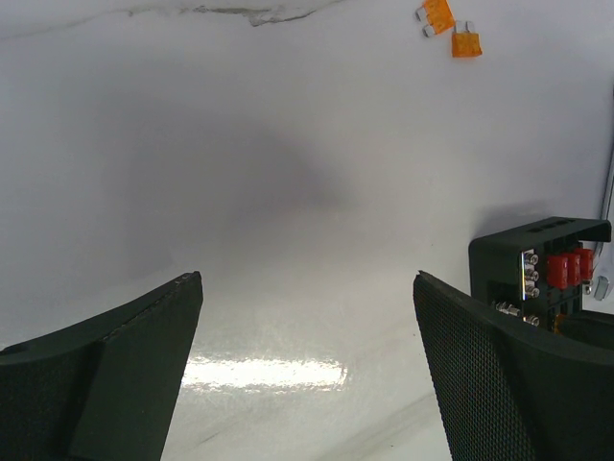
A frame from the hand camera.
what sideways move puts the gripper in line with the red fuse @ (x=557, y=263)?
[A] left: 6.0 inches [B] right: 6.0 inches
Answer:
[B] right: 6.0 inches
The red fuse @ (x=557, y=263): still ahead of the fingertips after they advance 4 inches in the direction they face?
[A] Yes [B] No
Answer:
[B] No
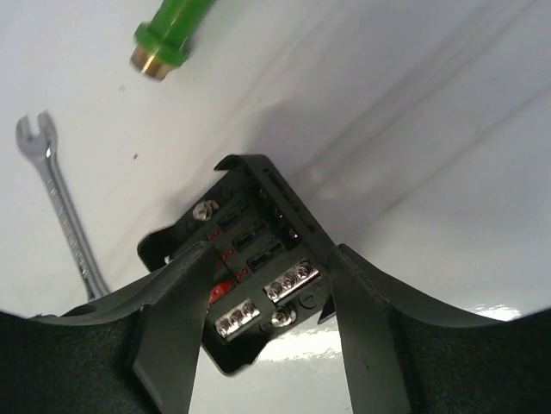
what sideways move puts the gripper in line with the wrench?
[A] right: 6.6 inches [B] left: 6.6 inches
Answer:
[B] left: 6.6 inches
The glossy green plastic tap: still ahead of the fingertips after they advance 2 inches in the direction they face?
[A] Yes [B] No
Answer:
[A] Yes
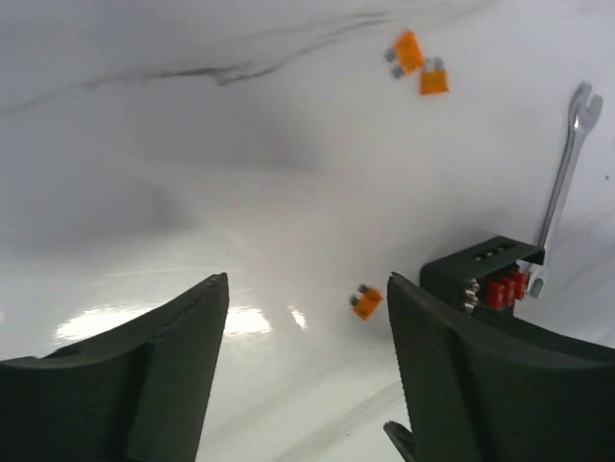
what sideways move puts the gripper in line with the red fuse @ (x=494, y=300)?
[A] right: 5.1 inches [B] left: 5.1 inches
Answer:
[A] right: 5.1 inches
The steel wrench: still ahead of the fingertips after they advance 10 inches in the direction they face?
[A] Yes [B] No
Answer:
[B] No
